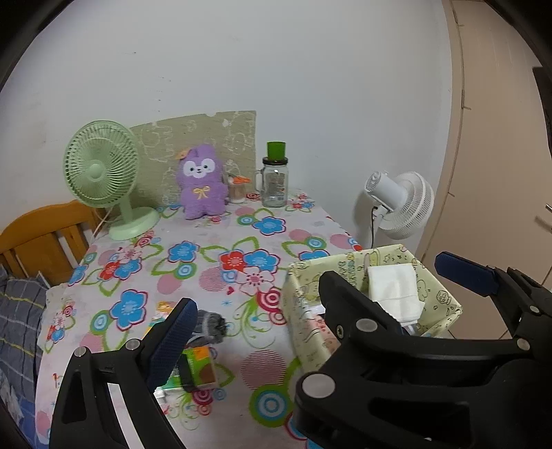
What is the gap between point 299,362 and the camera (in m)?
0.25

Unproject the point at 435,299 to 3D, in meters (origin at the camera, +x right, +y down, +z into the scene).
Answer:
(0.218, 0.081, 0.228)

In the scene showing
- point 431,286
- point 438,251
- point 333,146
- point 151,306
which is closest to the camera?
point 431,286

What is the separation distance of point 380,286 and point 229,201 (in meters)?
0.52

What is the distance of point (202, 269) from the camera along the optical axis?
0.39 m

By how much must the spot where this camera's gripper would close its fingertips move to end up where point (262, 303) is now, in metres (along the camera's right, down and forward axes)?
(-0.025, 0.064, 0.202)

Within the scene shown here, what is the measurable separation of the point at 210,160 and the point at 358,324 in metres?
0.61

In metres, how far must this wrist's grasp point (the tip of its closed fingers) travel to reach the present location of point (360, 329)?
0.08

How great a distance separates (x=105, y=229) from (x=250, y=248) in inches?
19.86

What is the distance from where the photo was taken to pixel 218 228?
522 mm

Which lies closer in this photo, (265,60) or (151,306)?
(151,306)

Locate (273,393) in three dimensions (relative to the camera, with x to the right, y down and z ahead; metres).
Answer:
(-0.006, 0.184, 0.209)

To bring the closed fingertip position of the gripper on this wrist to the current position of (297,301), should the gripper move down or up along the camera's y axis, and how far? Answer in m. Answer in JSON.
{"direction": "down", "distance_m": 0.029}

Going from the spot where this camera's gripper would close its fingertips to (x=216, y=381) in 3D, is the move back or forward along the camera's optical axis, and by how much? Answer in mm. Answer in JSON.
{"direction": "forward", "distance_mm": 72}

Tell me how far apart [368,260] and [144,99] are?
0.72 metres

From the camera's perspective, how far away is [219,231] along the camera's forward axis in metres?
0.51

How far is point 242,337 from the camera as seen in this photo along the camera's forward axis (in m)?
0.28

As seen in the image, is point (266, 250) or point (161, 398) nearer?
point (161, 398)

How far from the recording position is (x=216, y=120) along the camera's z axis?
22.08 inches

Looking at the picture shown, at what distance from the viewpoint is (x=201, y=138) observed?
1.893 feet

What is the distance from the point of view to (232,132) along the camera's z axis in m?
0.60

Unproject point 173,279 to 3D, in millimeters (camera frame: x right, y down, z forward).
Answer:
(-201, 73, 366)

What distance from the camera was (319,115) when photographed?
642 mm

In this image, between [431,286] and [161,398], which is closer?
[161,398]

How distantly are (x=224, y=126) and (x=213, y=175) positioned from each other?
17.7 centimetres

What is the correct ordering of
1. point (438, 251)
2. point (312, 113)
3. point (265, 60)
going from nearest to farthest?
point (265, 60), point (312, 113), point (438, 251)

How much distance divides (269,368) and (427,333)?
0.642 ft
